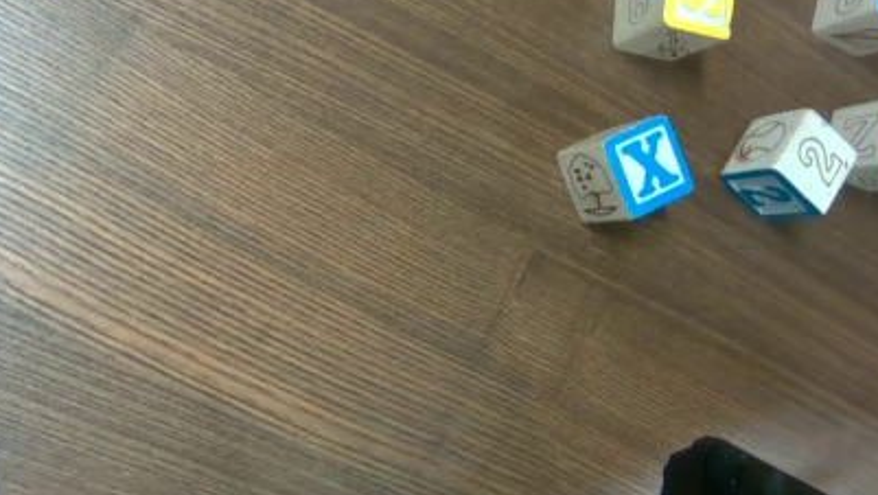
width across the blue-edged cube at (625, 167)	4.1 centimeters
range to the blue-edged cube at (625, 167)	24.6 centimeters
